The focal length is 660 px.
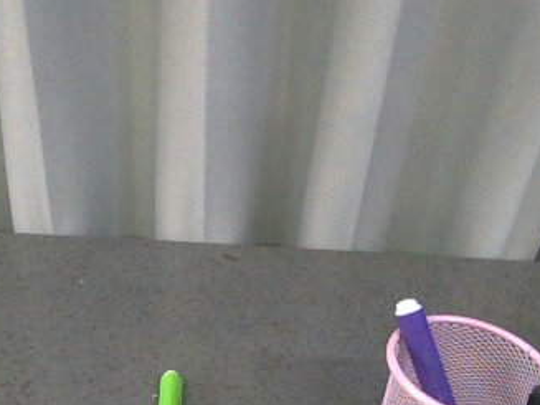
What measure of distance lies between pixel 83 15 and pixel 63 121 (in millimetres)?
93

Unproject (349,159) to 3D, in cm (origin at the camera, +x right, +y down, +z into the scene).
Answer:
(7.1, -3.8, 62.6)

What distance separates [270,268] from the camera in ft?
2.066

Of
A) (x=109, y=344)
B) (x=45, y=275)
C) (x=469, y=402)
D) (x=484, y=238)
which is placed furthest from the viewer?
(x=484, y=238)

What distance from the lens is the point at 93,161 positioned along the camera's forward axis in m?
0.638

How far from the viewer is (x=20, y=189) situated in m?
0.621

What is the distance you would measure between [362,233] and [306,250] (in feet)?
0.189

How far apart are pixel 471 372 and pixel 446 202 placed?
1.064 ft

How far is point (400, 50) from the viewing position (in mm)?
582

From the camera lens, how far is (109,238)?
0.649 metres

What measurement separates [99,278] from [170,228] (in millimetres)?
104

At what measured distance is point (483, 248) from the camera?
694 millimetres

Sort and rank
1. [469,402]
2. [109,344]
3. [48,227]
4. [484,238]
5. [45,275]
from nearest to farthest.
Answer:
[469,402], [109,344], [45,275], [48,227], [484,238]

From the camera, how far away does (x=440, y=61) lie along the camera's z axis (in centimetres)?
63.2

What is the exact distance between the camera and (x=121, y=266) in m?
0.605

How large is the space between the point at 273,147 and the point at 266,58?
0.308 ft

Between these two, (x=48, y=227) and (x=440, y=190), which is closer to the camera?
(x=48, y=227)

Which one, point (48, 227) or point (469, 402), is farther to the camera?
point (48, 227)

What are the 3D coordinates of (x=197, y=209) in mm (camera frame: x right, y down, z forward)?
(-71, 7, 636)

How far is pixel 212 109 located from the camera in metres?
0.587

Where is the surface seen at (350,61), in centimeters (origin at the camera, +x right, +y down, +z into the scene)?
(6.7, -11.8, 58.7)

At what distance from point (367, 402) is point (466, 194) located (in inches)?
11.67

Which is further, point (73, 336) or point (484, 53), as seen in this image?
point (484, 53)
